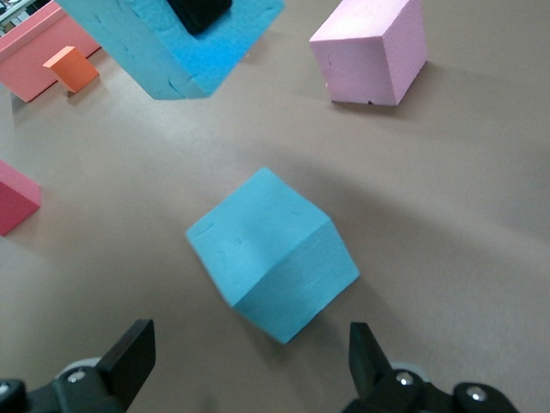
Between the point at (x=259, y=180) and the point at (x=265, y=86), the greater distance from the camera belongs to the point at (x=265, y=86).
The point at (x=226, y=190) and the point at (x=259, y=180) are 113 mm apart.
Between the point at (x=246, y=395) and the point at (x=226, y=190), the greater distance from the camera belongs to the point at (x=226, y=190).
